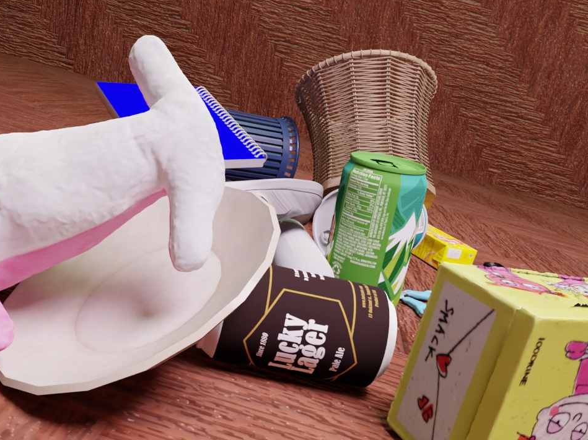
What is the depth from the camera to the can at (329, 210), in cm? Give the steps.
Edges: (312, 224), (428, 215)
Actual size parallel to the image plane: about 14.8 cm
Size in pixels = sqrt((428 - 312)^2 + (224 - 215)^2) = 116 px
Focal length: about 570 px
Distance = focal length * actual size / size in pixels = 570 * 14.8 / 116 = 72.7 cm
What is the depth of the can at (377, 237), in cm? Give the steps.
Edges: (388, 154), (362, 283)
Actual size parallel to the image plane: about 13.1 cm
Size in pixels = sqrt((388 - 362)^2 + (283 - 154)^2) = 132 px
Distance = focal length * actual size / size in pixels = 570 * 13.1 / 132 = 56.6 cm
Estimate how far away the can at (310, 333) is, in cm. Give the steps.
Edges: (210, 330), (388, 363)
Actual size parallel to the image plane: about 12.7 cm
Size in pixels = sqrt((388 - 210)^2 + (363 - 330)^2) = 181 px
Distance = focal length * actual size / size in pixels = 570 * 12.7 / 181 = 40.0 cm
